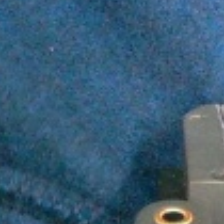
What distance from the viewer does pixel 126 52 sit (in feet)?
0.372

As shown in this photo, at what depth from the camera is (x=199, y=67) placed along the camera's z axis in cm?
11.2

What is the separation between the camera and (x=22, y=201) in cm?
10.7

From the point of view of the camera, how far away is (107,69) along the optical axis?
11.3 centimetres

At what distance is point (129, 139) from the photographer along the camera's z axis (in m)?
0.111

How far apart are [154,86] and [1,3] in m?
0.041

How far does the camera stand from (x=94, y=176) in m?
0.109

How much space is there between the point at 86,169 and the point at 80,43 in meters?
0.030

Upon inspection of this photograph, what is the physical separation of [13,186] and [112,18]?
0.045 meters

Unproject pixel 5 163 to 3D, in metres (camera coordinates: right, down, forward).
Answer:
(-0.024, 0.012, 0.110)

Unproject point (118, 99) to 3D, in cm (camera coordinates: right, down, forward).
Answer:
(0.2, -0.3, 11.2)

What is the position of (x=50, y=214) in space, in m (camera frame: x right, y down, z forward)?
(-0.013, 0.023, 0.107)

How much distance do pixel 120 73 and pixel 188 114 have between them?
0.022 metres

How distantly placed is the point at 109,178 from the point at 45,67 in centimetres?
3.0

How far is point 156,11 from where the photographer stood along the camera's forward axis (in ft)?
0.367

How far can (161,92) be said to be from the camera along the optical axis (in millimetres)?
113

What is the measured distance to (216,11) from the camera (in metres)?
0.115
